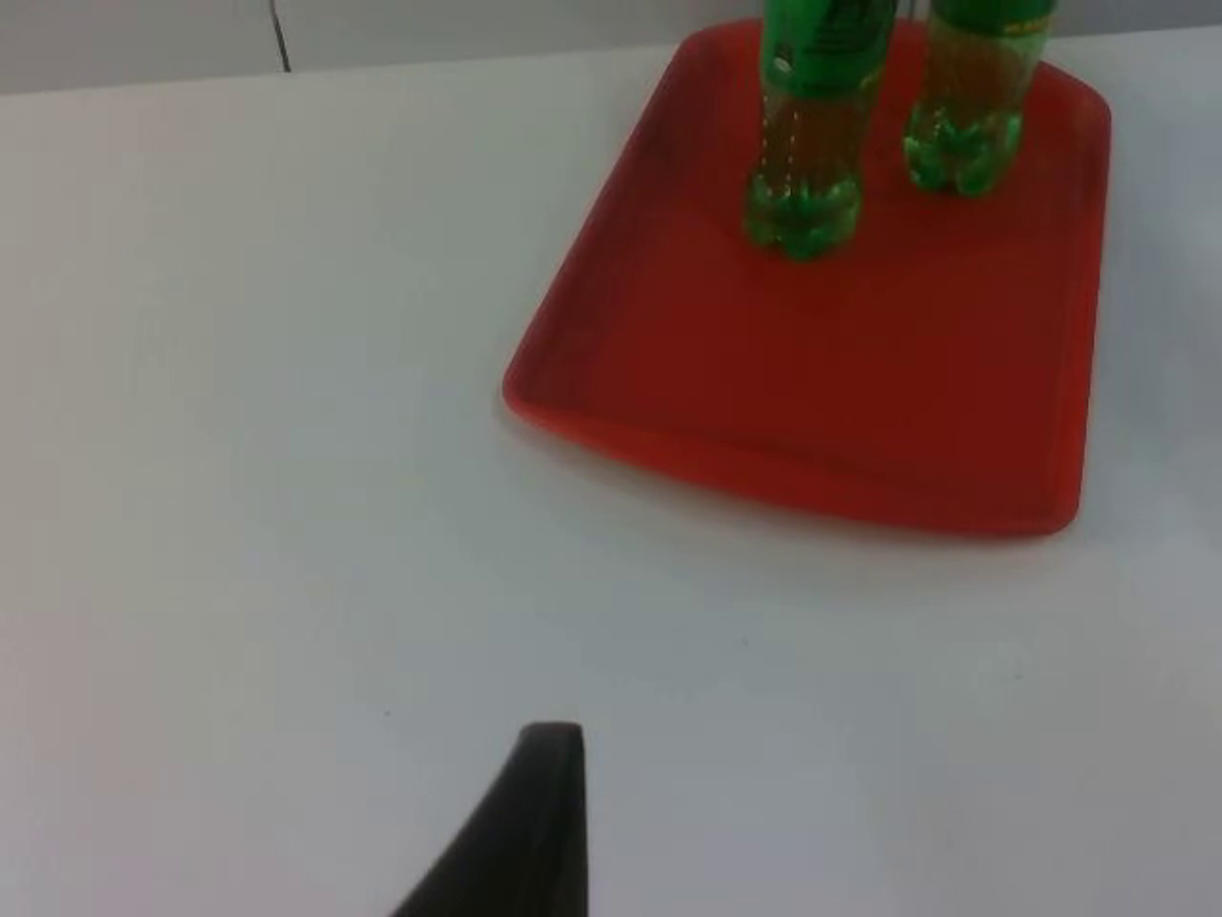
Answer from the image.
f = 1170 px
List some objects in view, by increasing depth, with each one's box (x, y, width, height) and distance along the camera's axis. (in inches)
1. green plastic bottle: [745, 0, 152, 258]; 20.3 in
2. red tray: [504, 23, 607, 512]; 21.9 in
3. green plastic bottle: [903, 0, 153, 197]; 24.3 in

